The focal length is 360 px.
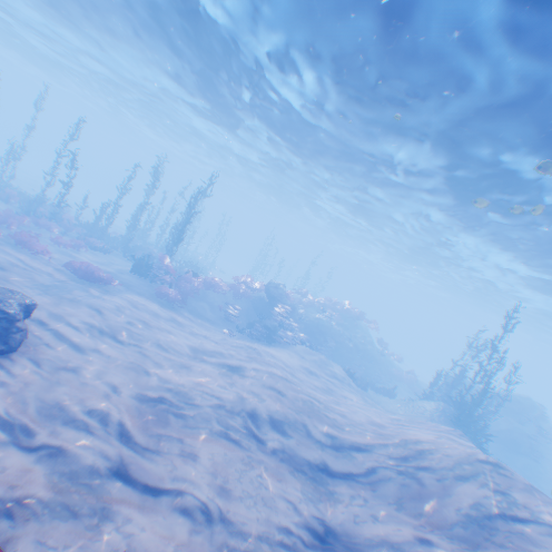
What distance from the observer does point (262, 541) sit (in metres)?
6.29

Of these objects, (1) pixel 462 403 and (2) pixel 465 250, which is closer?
(1) pixel 462 403

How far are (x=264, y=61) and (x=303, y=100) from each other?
2.81 m

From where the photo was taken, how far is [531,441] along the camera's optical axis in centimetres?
2553

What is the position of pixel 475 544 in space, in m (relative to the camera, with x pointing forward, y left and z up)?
(7.10, -3.82, -5.19)

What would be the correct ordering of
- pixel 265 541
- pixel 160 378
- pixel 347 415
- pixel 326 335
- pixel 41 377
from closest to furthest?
pixel 265 541, pixel 41 377, pixel 160 378, pixel 347 415, pixel 326 335

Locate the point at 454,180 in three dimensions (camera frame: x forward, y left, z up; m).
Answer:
(18.87, -8.86, 4.75)

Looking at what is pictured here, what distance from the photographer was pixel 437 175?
19169mm

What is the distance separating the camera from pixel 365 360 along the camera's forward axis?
29.5 meters

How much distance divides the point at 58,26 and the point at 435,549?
35.4 m

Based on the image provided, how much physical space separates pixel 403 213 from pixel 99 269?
22193 mm

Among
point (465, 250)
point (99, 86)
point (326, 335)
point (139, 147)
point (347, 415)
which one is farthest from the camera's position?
point (139, 147)

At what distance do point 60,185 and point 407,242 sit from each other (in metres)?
46.5

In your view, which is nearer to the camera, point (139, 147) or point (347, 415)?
point (347, 415)

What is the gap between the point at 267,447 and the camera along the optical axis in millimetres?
9096

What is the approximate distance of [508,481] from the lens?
8.82 meters

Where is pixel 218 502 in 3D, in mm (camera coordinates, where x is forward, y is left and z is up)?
(6709, 1127, -4391)

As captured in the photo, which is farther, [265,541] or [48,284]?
[48,284]

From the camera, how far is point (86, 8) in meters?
20.0

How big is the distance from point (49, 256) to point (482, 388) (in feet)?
72.8

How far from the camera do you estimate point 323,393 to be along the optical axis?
50.5 ft

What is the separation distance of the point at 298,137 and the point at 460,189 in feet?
33.1

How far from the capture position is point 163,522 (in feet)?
18.9
